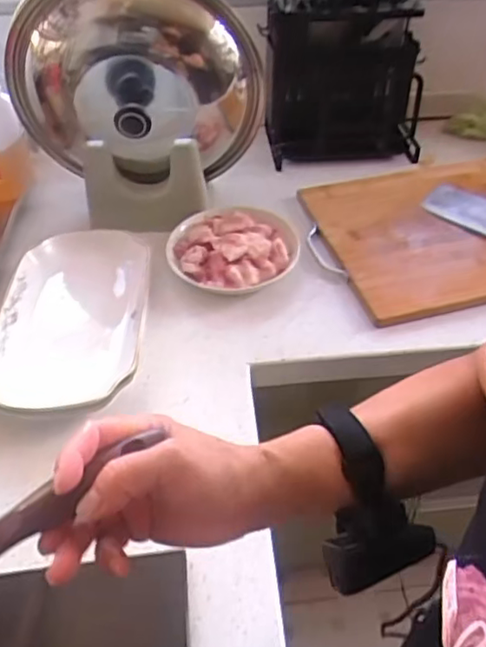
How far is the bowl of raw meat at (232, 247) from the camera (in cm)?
81.1
